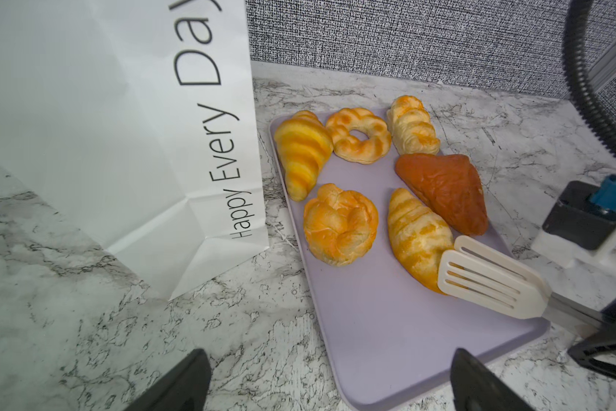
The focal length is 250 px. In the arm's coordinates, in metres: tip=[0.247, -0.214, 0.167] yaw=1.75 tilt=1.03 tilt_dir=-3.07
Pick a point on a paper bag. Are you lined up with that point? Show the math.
Paper bag: at (109, 88)
Going straight down, the gripper lands at: (295, 378)
Gap right in the picture ≈ -0.102 m
Gap up in the picture ≈ 0.100 m
Picture right, in the arm's axes = (cos(yaw), sin(yaw)) = (cos(1.75), sin(1.75)) = (-0.178, 0.984)
Picture up, in the arm's axes = (-sin(yaw), cos(yaw)) = (-0.984, -0.178)
Move = gap right · picture right + gap up · picture up = -0.102 · (-0.178, 0.984) + 0.100 · (-0.984, -0.178) = (-0.080, -0.118) m
New position = tip + move = (0.247, -0.214) + (-0.080, -0.118) = (0.167, -0.332) m
Length of the move = √((-0.080)² + (-0.118)²) = 0.143 m
Lined up (within 0.02 m)? 0.143 ≥ 0.02, so no
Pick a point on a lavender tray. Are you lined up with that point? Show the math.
Lavender tray: at (394, 329)
Going straight down, the gripper lands at: (295, 378)
Gap right in the picture ≈ 0.103 m
Gap up in the picture ≈ 0.041 m
Picture right, in the arm's axes = (cos(yaw), sin(yaw)) = (cos(1.75), sin(1.75)) = (-0.178, 0.984)
Picture up, in the arm's axes = (-sin(yaw), cos(yaw)) = (-0.984, -0.178)
Move = gap right · picture right + gap up · picture up = 0.103 · (-0.178, 0.984) + 0.041 · (-0.984, -0.178) = (-0.059, 0.094) m
New position = tip + move = (0.247, -0.214) + (-0.059, 0.094) = (0.188, -0.120) m
Length of the move = √((-0.059)² + 0.094²) = 0.111 m
Lined up (within 0.02 m)? 0.111 ≥ 0.02, so no
